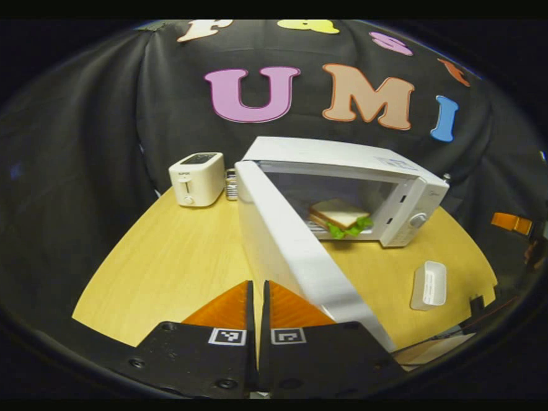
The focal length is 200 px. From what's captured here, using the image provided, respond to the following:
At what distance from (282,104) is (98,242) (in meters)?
0.82

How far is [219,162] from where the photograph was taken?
0.61 metres

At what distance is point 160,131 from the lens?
0.62 m

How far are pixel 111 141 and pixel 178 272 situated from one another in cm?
56.4

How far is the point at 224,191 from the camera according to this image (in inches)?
27.47

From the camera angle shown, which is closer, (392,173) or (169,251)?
(392,173)

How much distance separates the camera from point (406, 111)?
0.52m

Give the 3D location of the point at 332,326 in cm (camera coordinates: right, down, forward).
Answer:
(2.9, 6.4, 7.4)

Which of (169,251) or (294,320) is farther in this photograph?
(169,251)

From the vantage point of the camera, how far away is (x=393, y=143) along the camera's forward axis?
61.7 cm

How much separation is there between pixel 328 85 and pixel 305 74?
0.08 meters

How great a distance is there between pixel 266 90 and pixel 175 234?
571 millimetres

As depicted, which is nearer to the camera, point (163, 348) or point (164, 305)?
point (163, 348)

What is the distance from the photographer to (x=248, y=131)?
2.116 ft

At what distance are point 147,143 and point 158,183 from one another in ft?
0.70

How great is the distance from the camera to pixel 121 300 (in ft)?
0.85

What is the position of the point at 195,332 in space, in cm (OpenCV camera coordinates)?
(-3.4, 6.4, 6.6)

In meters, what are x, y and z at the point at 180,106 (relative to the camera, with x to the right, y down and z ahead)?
(-0.329, -0.415, 0.576)

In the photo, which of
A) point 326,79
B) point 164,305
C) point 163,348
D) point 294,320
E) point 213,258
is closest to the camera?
point 163,348

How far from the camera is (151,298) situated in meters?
0.28

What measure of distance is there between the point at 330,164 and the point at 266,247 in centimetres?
19.4

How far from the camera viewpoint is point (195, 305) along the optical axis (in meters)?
0.29

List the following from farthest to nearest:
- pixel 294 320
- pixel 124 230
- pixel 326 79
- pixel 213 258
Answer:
pixel 124 230 > pixel 326 79 > pixel 213 258 > pixel 294 320
